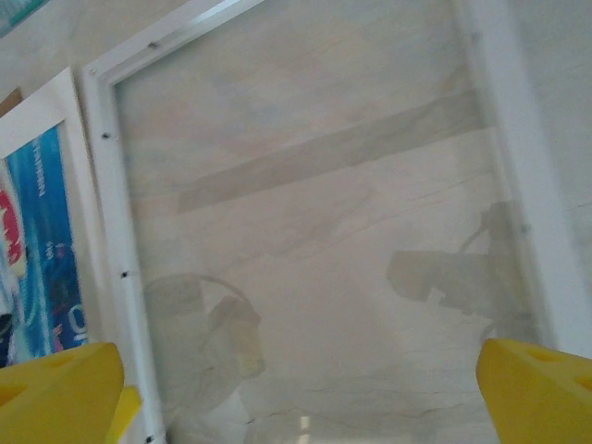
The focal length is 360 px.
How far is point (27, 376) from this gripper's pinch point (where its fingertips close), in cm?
5.9

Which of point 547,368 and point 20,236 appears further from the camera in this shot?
point 20,236

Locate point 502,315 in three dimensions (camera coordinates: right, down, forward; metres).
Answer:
(0.127, 0.056, 0.216)

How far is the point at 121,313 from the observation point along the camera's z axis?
1.171 ft

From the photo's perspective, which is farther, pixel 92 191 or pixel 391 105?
pixel 92 191

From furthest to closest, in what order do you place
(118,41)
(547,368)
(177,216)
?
(118,41) → (177,216) → (547,368)

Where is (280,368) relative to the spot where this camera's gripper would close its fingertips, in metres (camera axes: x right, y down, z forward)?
(-0.010, 0.077, 0.188)

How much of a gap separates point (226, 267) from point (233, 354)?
0.07 m

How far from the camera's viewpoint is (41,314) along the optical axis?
0.41 meters

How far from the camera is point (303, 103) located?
0.900 feet

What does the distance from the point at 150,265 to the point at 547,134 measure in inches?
12.75

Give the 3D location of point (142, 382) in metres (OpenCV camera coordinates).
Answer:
(-0.139, 0.149, 0.337)

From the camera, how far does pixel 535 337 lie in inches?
8.23

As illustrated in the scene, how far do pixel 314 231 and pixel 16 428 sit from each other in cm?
22.0

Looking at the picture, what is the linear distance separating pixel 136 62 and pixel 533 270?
373mm

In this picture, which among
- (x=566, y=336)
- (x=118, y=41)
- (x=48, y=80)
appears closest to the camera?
(x=566, y=336)

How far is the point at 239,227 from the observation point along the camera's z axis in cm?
29.8

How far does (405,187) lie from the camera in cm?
24.2

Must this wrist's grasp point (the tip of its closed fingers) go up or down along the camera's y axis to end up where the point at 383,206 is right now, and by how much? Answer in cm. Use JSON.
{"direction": "up", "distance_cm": 4.6}

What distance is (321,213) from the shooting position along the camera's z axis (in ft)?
0.88

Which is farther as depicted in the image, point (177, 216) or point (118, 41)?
point (118, 41)

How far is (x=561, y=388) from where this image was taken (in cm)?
6.6

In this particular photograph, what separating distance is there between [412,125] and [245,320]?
19.3cm

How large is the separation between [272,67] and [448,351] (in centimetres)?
24.2

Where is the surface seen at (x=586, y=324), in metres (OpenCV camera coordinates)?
(0.163, 0.056, 0.199)

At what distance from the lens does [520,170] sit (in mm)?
213

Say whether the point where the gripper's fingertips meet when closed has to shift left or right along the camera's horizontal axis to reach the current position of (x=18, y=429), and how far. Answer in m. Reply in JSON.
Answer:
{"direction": "left", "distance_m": 0.048}
